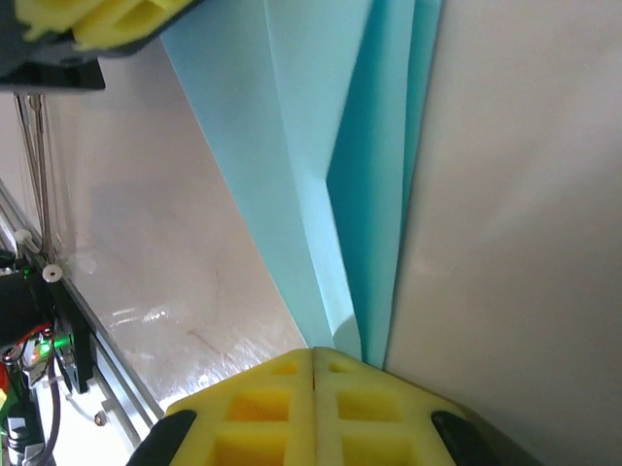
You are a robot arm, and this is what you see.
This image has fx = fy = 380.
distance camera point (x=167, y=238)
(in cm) Estimated at 14.7 centimetres.
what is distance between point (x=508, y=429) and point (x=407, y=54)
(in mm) That's roughly 65 millimetres.
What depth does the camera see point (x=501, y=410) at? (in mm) 64 millimetres or so.
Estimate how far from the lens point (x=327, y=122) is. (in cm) 7.6 centimetres from the camera.
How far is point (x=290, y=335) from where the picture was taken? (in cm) 10.2 centimetres.
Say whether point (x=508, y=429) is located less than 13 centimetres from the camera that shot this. yep
